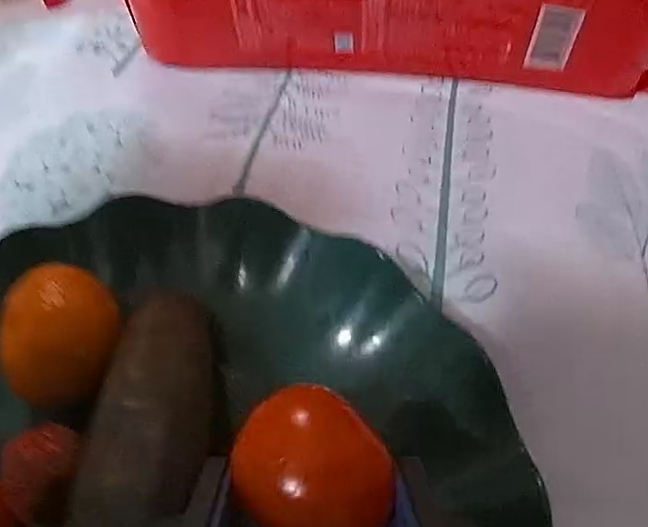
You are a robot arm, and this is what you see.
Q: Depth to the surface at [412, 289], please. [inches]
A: ~6.7 in
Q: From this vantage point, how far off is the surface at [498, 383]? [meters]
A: ~0.150 m
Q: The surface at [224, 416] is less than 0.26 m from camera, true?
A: Yes
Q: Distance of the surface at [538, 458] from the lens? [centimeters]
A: ~16.5 cm
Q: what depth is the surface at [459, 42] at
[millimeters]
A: ~250 mm
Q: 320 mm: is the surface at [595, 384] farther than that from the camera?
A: No
